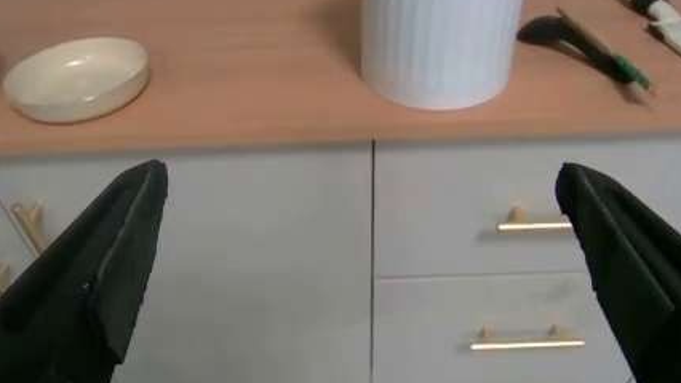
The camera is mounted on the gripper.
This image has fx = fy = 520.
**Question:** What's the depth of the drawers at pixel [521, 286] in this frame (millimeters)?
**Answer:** Roughly 623 mm

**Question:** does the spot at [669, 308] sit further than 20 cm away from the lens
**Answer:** No

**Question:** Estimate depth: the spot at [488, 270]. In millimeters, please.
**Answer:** Roughly 601 mm

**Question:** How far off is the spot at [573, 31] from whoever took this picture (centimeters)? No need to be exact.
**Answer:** Roughly 52 cm

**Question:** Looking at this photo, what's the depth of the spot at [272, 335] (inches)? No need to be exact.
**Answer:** Roughly 27 in

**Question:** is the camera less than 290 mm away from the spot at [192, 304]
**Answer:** No

